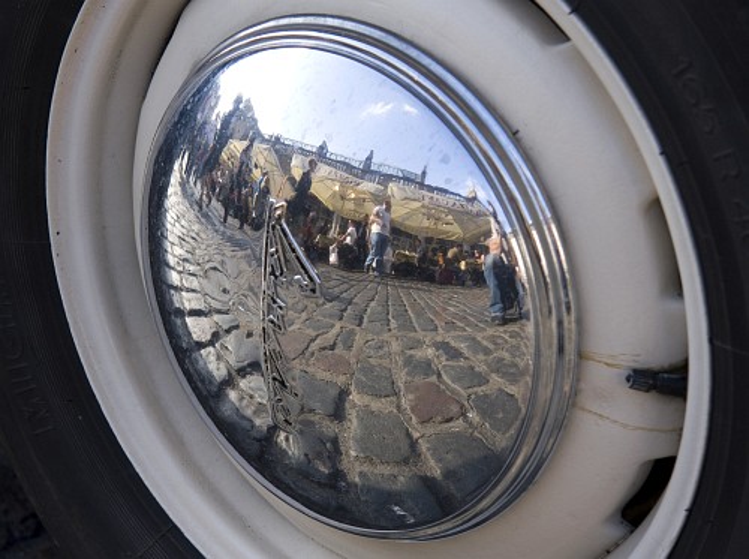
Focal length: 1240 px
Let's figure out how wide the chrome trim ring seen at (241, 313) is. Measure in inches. 9.8
